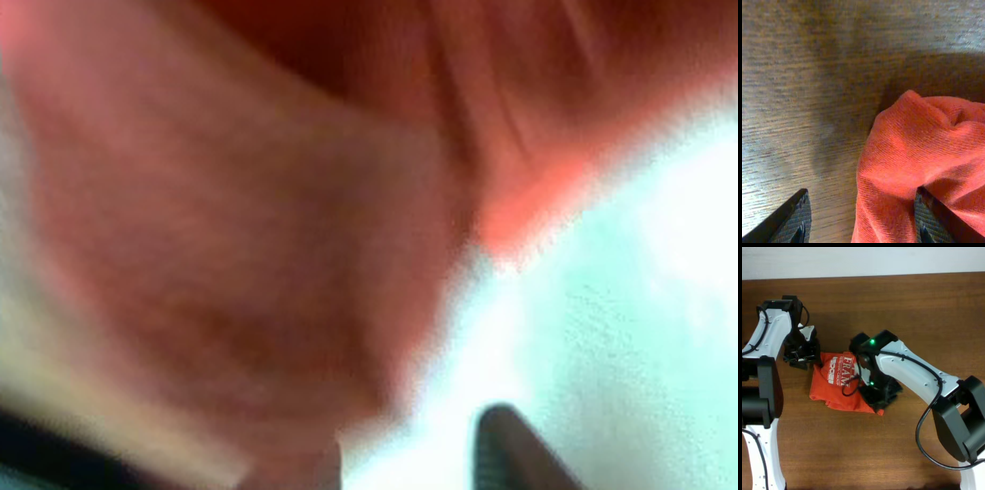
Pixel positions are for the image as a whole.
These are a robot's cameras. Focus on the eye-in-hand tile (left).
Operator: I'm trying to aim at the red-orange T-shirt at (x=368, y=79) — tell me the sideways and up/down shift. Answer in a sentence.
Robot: It needs 0.7 cm to the left and 3.4 cm up.
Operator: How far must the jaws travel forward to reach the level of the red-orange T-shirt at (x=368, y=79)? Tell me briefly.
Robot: About 5.7 cm.
